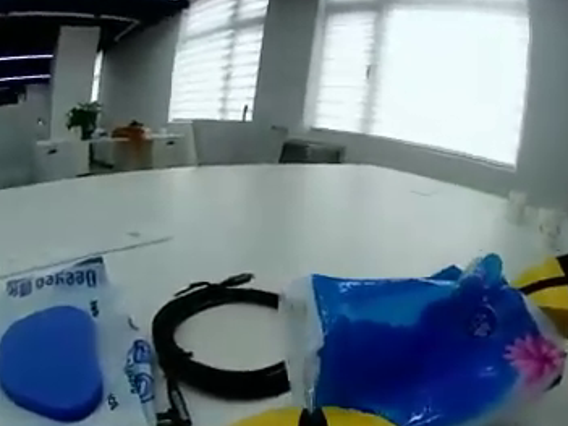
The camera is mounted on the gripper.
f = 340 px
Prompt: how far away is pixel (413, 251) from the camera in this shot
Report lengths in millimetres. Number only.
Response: 463

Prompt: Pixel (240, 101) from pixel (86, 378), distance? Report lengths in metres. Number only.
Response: 3.324

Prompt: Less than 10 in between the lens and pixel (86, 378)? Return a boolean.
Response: true

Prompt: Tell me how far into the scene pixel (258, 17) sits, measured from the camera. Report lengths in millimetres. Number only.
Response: 2989

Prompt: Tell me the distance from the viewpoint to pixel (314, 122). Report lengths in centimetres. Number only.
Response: 265.4

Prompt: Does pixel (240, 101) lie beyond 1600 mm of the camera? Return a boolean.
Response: true

